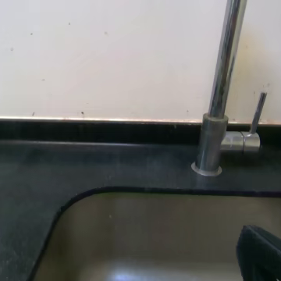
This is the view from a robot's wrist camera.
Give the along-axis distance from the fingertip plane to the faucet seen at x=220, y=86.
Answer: 32.3 cm
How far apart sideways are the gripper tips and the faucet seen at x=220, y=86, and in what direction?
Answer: right 15.9 cm
